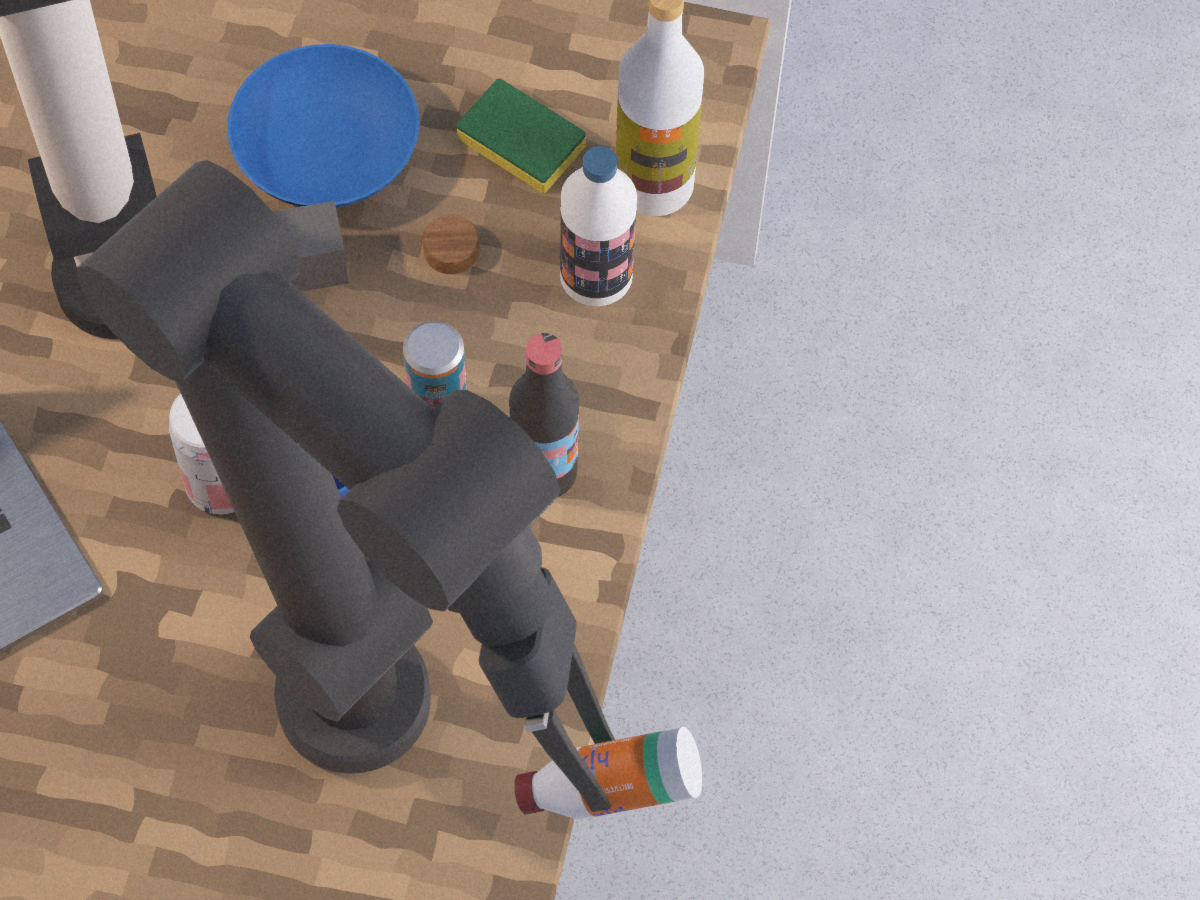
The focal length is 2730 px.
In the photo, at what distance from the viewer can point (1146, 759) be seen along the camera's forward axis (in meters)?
2.998

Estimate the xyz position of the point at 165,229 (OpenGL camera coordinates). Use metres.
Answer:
(-0.283, 0.143, -1.778)

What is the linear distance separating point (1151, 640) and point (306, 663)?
124.3 cm

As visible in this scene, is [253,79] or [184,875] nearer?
[184,875]

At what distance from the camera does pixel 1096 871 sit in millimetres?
2941

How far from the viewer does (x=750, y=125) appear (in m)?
2.995

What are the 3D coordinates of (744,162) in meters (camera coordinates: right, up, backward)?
(0.162, 0.322, -3.064)

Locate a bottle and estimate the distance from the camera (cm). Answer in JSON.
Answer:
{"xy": [660, 112], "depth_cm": 242.6}

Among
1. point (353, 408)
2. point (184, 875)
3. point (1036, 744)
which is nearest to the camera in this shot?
point (353, 408)

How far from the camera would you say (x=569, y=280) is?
8.270 feet

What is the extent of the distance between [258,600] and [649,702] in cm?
72.2

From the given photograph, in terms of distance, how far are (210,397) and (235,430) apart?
4.3 cm

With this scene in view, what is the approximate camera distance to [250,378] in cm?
179.0

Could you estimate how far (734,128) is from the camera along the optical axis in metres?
2.631

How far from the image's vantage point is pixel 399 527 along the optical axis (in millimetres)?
1752

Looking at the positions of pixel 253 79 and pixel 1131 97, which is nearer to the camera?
pixel 253 79

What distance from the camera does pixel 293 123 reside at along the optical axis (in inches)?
103.10

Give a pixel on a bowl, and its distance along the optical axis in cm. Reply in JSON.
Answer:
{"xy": [323, 125], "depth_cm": 261.9}

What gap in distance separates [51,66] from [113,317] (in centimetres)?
31.3
